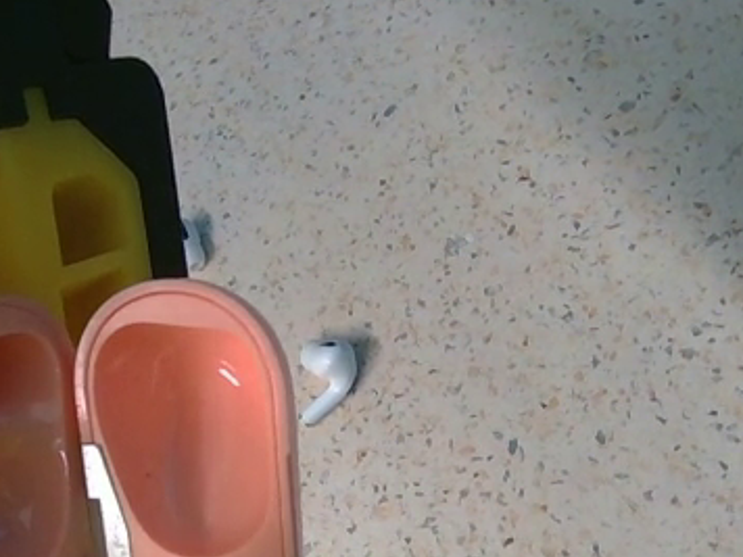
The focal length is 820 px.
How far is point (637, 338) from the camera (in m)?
0.248
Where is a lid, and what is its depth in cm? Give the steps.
Position in the image: (190, 439)
Endpoints: (109, 469), (296, 435)
Span in pixels = √((296 − 109)² + (469 − 435)²) = 190 px
Actual span ≈ 2.0 cm
Depth = focal length × actual span ÷ span in pixels = 820 × 2.0 ÷ 190 = 8.6 cm
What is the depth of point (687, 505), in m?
0.230
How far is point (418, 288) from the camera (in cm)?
28.7
